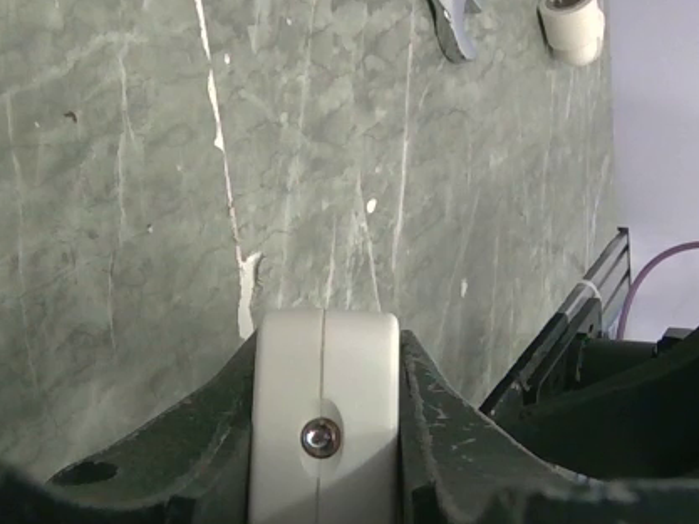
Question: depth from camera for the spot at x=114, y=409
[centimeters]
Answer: 18.2 centimeters

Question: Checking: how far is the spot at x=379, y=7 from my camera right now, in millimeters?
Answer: 294 millimeters

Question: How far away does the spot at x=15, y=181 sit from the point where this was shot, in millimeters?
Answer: 157 millimeters

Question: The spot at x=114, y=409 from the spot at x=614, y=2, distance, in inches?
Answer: 27.3 inches

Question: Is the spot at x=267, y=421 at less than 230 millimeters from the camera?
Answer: yes

